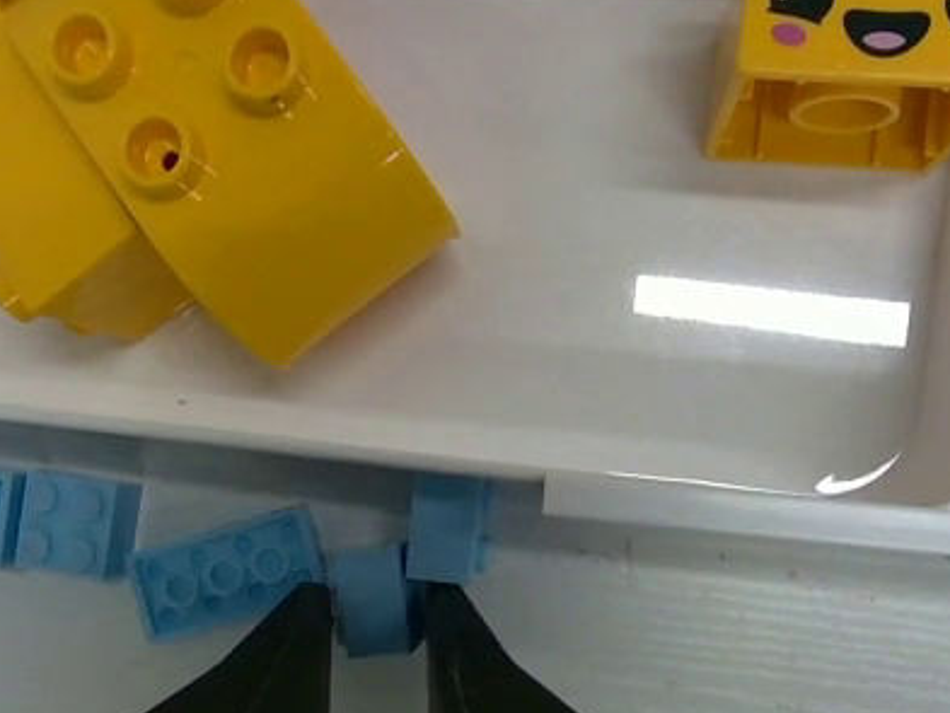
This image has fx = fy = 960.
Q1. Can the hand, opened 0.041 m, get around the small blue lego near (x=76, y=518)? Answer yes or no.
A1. yes

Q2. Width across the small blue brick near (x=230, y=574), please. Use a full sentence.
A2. The physical width of the small blue brick near (x=230, y=574) comes out to 0.015 m.

